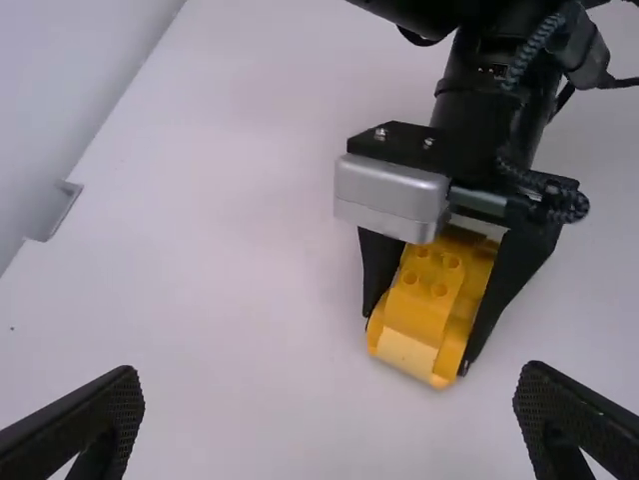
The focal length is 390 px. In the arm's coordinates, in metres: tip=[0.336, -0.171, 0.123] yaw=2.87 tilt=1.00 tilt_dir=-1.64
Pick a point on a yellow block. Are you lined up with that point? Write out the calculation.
Yellow block: pixel (420, 324)
Spot straight below the gripper: (411, 429)
Error right in the picture ≈ 0.016 m
Error up in the picture ≈ 0.046 m
Picture right, in the arm's axes = (cos(yaw), sin(yaw)) = (cos(2.87), sin(2.87)) = (-0.963, 0.268)
Picture up, in the arm's axes = (-sin(yaw), cos(yaw)) = (-0.268, -0.963)
Move = error right × picture right + error up × picture up = 0.016 × (-0.963, 0.268) + 0.046 × (-0.268, -0.963) = (-0.028, -0.040) m
Goal = tip + move = (0.336, -0.171) + (-0.028, -0.040) = (0.308, -0.211) m
Length of the move = √((-0.028)² + (-0.040)²) = 0.049 m
Lined up (within 0.02 m)? 0.049 ≥ 0.02, so no
